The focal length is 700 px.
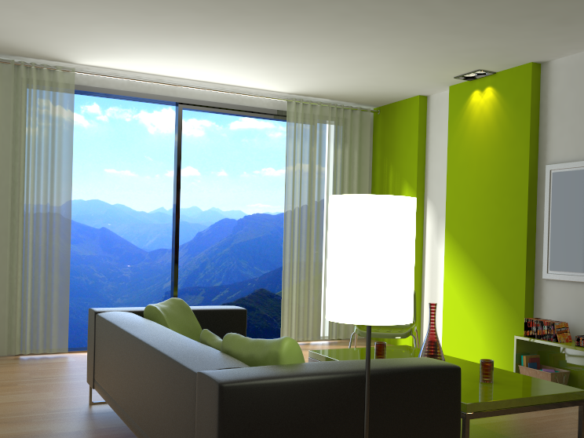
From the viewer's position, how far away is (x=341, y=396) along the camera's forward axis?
245 centimetres

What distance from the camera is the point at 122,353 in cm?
363

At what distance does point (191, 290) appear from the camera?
13.3 meters

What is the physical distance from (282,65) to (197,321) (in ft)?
8.80

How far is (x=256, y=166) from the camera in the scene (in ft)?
44.1

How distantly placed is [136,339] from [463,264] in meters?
3.84

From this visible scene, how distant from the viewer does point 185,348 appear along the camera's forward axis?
9.69 ft

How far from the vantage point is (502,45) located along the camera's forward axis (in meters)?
5.29

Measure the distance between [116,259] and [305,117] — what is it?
6584mm

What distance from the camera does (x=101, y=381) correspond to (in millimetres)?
4133

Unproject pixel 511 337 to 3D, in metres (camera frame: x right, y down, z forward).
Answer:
(1.86, 1.01, 5.78)

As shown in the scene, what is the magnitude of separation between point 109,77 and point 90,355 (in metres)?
3.08

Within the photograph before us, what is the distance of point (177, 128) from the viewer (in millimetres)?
7075

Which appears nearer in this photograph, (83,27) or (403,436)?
(403,436)

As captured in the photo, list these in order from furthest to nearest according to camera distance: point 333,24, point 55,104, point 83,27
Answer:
point 55,104 → point 83,27 → point 333,24

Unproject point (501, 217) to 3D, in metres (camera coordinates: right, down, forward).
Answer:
(1.82, -0.01, 5.97)

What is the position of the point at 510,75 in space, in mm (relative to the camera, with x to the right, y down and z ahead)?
(1884, -1235, 5947)

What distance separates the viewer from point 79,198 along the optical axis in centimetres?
1261

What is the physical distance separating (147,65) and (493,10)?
10.6ft

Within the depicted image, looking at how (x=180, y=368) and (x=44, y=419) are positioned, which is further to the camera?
(x=44, y=419)

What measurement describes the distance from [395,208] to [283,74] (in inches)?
182

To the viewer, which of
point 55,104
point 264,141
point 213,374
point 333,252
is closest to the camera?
point 333,252

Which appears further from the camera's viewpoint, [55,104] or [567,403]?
[55,104]
